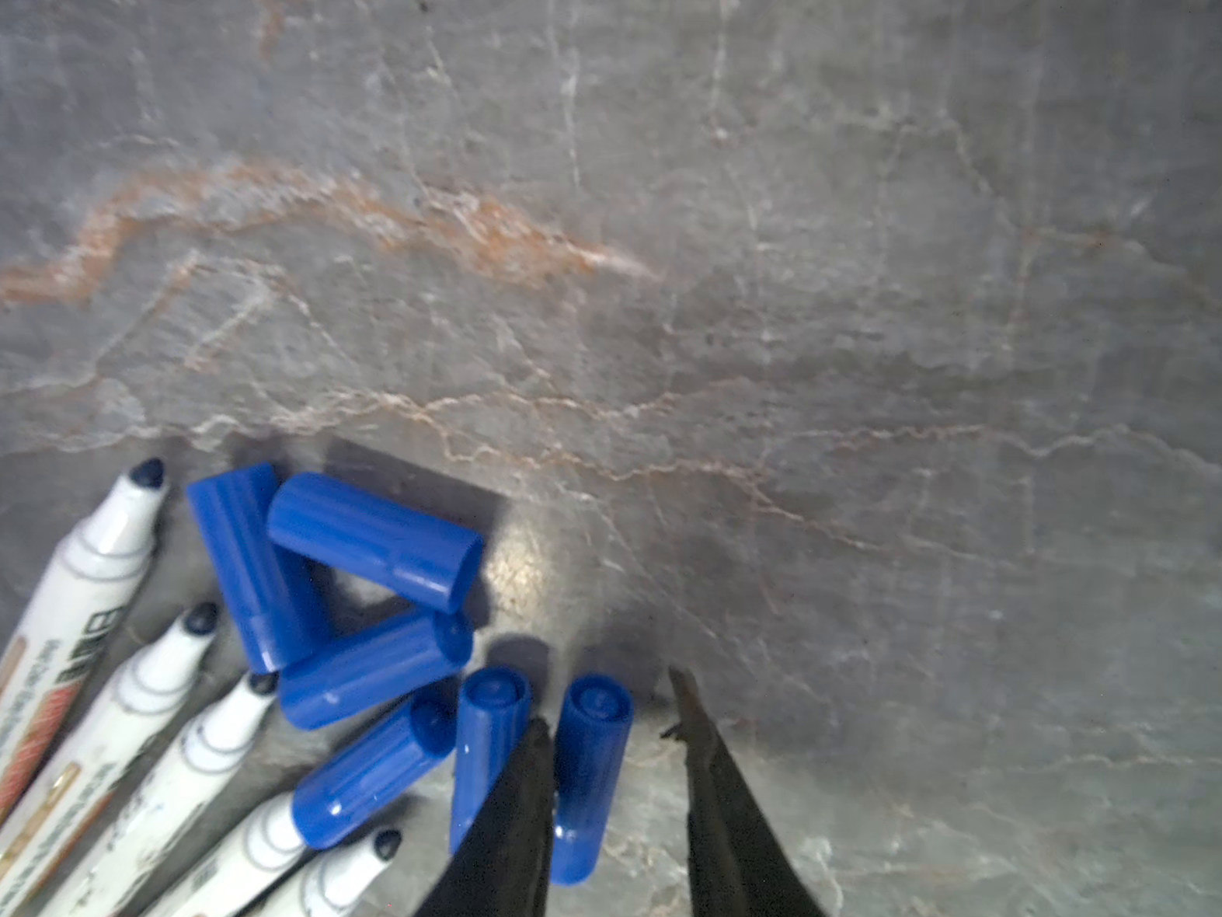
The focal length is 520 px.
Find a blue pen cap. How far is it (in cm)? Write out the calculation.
Position in the image: (342, 794)
Edge pixels: (353, 744), (395, 798)
Apparent size = √((395 - 353)² + (798 - 744)²) = 68 px
Physical size ≈ 1.3 cm
Depth = focal length × physical size / apparent size = 520 × 1.3 / 68 = 9.9 cm
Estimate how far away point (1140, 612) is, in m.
0.088
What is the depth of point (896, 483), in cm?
8.7
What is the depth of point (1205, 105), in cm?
7.2
